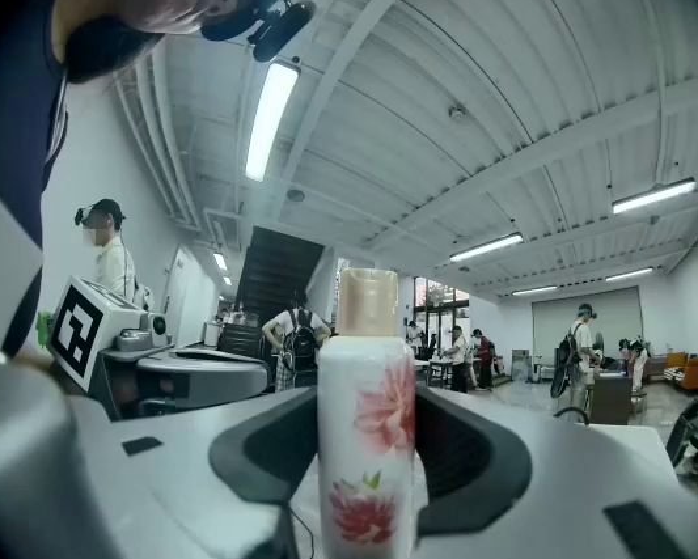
> What's the depth of the surface at <495, 390> in this frame, in metres?
3.59 meters
> What's the camera's distance to the surface at <349, 122>, in metres?
1.56 meters
> How far is the surface at <311, 198> to the surface at <495, 390>, in metres?
5.65 meters
> When you look at this picture and think about how far things are from the camera, which would you say is nearer, the surface at <517, 318> or the surface at <220, 178>?
The surface at <220, 178>
> Quick one: depth of the surface at <500, 134>, in metres?
1.27 meters
> Tell me how far into the scene the surface at <502, 342> sits, measured from the camera. (in metres)
4.96 meters
> quick q: the surface at <311, 198> under 1 meter from the cam? (Y/N)
N
> Find the distance between the surface at <220, 178> and the surface at <517, 318>. (in metres)
7.81 meters
